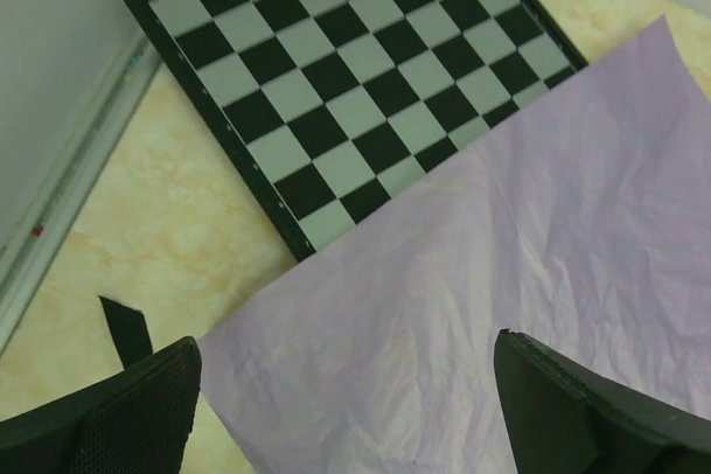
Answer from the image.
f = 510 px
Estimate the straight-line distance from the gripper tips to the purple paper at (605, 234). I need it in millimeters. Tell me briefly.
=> About 342 mm from the purple paper.
